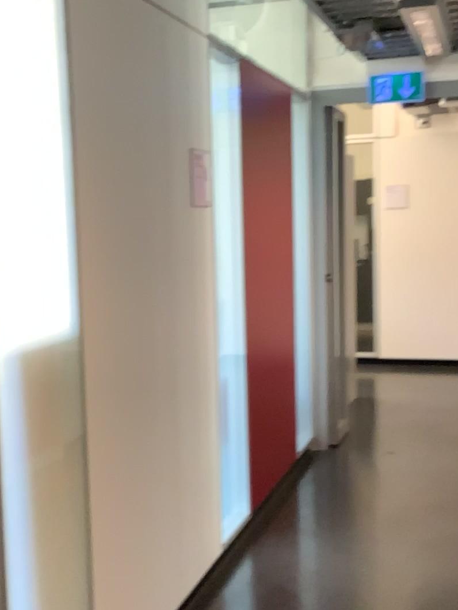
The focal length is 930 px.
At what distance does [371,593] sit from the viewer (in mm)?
3506

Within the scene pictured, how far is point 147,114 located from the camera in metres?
3.00

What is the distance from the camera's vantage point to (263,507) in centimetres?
457

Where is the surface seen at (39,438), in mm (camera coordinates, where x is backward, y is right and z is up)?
(-2308, -475, -334)

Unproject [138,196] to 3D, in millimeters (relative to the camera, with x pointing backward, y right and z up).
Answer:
(-2936, -287, 342)

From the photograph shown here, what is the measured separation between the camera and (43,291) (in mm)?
2336

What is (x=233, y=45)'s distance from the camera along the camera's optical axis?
14.2ft

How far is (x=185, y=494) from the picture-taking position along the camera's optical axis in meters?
3.40

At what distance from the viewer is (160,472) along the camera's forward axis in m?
3.13

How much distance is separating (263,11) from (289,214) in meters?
1.04

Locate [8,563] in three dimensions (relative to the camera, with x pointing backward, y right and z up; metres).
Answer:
(-2.14, -0.51, -0.60)

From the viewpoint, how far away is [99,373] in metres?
2.66

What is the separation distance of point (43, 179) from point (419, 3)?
7.06 feet

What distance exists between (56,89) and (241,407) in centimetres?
209

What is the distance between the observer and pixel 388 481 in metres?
4.98
